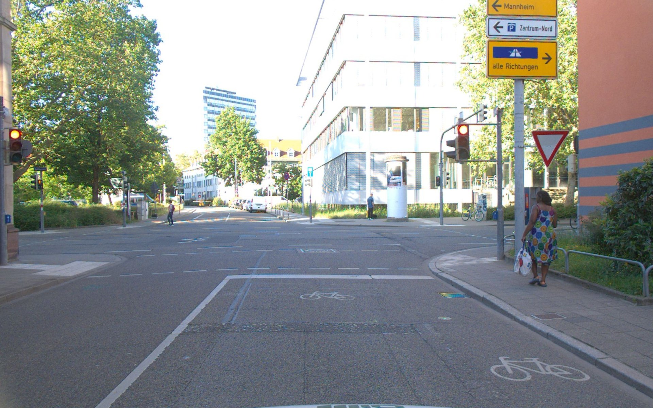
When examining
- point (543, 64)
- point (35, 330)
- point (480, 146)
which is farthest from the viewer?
point (480, 146)

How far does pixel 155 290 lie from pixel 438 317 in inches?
206

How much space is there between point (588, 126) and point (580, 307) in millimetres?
10787

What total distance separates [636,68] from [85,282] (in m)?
14.6

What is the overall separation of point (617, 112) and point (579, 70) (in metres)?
2.25

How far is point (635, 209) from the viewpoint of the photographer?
29.5 feet

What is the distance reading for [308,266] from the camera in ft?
42.3

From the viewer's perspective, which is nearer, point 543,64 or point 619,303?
point 619,303

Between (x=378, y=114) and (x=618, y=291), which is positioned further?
(x=378, y=114)

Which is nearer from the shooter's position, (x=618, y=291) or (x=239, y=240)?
(x=618, y=291)

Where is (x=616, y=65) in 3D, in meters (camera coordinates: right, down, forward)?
(8.06, -3.66, 15.54)

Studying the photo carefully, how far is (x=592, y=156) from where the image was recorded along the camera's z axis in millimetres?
16730

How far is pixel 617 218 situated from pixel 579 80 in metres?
8.78

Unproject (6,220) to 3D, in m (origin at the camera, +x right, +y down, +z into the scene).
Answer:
(-8.01, 0.46, 13.51)

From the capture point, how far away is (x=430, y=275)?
11.6m

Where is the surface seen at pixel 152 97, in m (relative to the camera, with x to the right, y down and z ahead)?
(-12.74, -7.03, 39.11)

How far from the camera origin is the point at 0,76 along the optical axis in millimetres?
14048

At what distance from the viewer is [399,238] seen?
2134cm

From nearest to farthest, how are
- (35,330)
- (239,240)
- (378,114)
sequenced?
(35,330) < (239,240) < (378,114)

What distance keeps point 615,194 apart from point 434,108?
39631 mm

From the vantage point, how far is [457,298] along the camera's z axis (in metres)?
9.10

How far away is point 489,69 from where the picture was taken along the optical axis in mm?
10853

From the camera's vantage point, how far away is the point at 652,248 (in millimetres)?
8565
